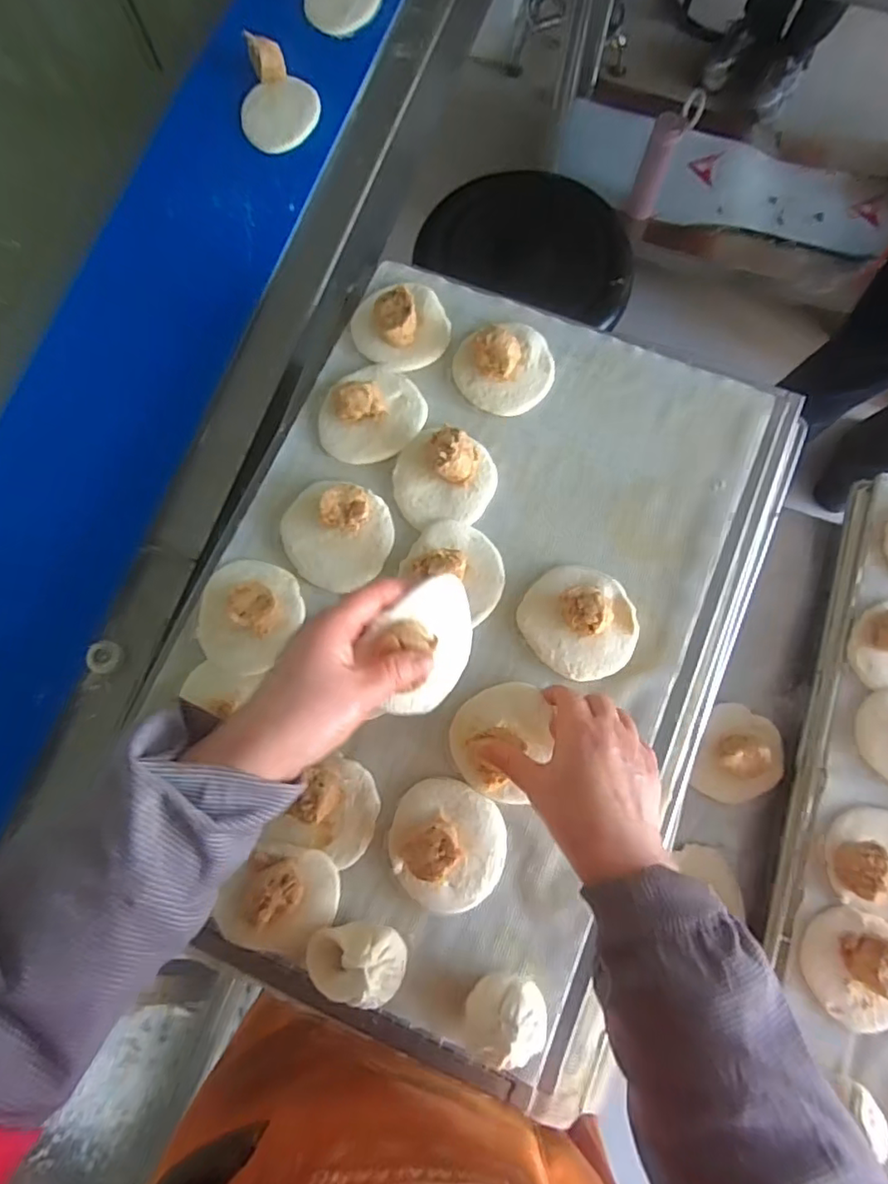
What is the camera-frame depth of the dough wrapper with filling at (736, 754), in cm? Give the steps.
Edges: (736, 703), (736, 805)
Real size across the line of sight ≈ 9.4 cm
Size in pixels = 805 - 703 = 102 px
Focal length ≈ 580 px
Depth = focal length × real size / size in pixels = 580 × 9.4 / 102 = 53.5 cm
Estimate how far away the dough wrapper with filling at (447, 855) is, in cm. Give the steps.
Edges: (447, 778), (447, 916)
Real size across the line of sight ≈ 10.4 cm
Size in pixels = 916 - 778 = 138 px
Depth = focal length × real size / size in pixels = 580 × 10.4 / 138 = 43.7 cm
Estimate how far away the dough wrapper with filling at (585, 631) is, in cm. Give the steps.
Edges: (516, 625), (639, 625)
Real size across the line of sight ≈ 10.0 cm
Size in pixels = 639 - 516 = 123 px
Depth = focal length × real size / size in pixels = 580 × 10.0 / 123 = 47.2 cm
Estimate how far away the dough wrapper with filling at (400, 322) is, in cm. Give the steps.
Edges: (349, 327), (451, 327)
Real size across the line of sight ≈ 9.2 cm
Size in pixels = 451 - 349 = 102 px
Depth = focal length × real size / size in pixels = 580 × 9.2 / 102 = 52.3 cm
